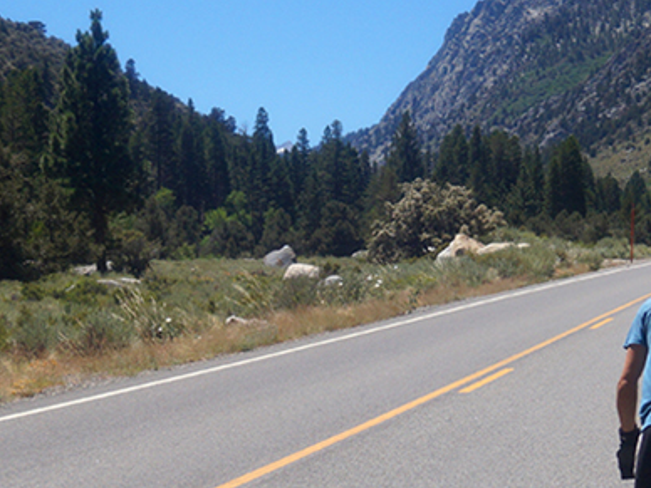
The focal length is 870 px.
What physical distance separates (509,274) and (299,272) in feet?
32.8

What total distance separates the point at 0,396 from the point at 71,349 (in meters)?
3.43

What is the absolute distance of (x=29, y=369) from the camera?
38.7ft

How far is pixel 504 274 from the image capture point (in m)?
30.1

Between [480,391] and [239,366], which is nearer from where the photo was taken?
[480,391]

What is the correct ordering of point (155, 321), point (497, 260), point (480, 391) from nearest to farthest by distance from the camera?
point (480, 391) < point (155, 321) < point (497, 260)

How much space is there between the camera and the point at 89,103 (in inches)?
2017

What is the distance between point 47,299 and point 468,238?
20.6m

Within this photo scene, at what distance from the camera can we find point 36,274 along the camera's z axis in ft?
149

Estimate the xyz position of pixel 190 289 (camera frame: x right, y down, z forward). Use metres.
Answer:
(-5.65, 1.89, 35.87)

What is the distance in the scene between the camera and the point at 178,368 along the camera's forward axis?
1210 centimetres

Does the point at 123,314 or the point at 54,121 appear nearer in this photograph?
the point at 123,314

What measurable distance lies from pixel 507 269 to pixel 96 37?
32.4 m

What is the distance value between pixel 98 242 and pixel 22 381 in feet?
140

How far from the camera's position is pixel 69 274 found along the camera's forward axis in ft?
156

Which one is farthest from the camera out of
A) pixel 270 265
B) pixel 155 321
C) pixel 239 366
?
pixel 270 265

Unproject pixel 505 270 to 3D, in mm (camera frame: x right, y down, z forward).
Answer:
(6071, 932, 30376)

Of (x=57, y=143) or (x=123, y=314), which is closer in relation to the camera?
(x=123, y=314)

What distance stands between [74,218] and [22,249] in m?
4.96

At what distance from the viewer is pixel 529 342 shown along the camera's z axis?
14238 millimetres

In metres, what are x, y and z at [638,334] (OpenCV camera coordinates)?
(1.36, 0.40, 3.95)

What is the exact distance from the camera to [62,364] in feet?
40.3

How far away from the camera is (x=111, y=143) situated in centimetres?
5196
